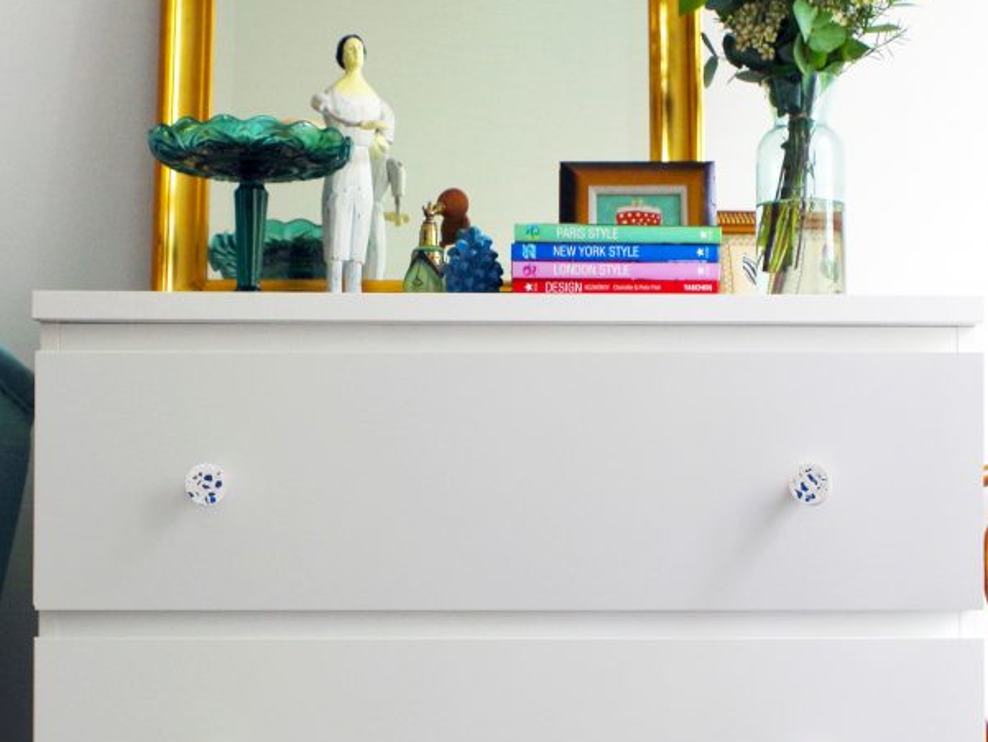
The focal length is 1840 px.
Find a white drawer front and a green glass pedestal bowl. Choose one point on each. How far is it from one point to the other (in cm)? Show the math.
White drawer front: at (505, 479), depth ≈ 147.8 cm
Green glass pedestal bowl: at (250, 166), depth ≈ 166.9 cm
Offset in the image plane ≈ 36.3 cm
Depth offset = 166.9 - 147.8 = 19.1 cm
Distance = √(offset in the image plane² + depth offset²) = √(36.3² + 19.1²) = 41.0 cm
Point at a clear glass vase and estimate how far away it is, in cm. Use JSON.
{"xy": [799, 199], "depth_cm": 172.2}
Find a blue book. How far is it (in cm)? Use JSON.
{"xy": [614, 252], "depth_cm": 160.4}
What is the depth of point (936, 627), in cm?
148.4
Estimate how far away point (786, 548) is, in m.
1.473
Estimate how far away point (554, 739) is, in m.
1.466
